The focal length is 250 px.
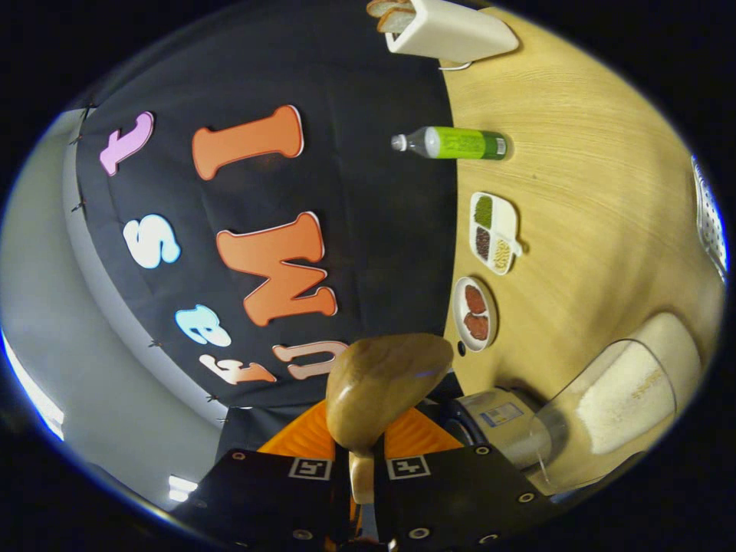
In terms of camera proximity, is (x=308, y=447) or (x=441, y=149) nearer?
(x=308, y=447)

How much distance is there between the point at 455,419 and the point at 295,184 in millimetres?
681

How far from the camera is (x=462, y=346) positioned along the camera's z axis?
78.1 cm

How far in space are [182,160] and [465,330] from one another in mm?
990

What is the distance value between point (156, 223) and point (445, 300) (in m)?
1.039

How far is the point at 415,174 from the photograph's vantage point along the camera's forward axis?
22.98 inches

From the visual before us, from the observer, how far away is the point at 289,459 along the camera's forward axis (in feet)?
0.202

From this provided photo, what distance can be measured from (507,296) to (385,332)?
537mm

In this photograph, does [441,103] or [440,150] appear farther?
[441,103]

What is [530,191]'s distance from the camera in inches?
12.69

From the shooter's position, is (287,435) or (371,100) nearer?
(287,435)

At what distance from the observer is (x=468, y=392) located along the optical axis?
748mm

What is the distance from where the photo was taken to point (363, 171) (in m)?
0.564

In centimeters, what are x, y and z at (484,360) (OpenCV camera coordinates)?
(34.4, 27.8, 62.3)

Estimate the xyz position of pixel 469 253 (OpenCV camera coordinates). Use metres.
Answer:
(0.281, -0.072, 0.636)

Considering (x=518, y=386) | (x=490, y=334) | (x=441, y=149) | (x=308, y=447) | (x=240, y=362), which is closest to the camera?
(x=308, y=447)

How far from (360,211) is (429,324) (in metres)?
0.567

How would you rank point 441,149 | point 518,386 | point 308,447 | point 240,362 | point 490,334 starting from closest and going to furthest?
1. point 308,447
2. point 441,149
3. point 518,386
4. point 490,334
5. point 240,362

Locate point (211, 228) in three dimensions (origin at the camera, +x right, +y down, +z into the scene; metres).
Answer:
(-0.442, -0.155, 0.582)

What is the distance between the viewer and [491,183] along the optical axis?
1.429ft

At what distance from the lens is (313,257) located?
0.684 metres

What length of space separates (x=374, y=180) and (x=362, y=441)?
615 mm

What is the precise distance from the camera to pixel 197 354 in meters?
0.881
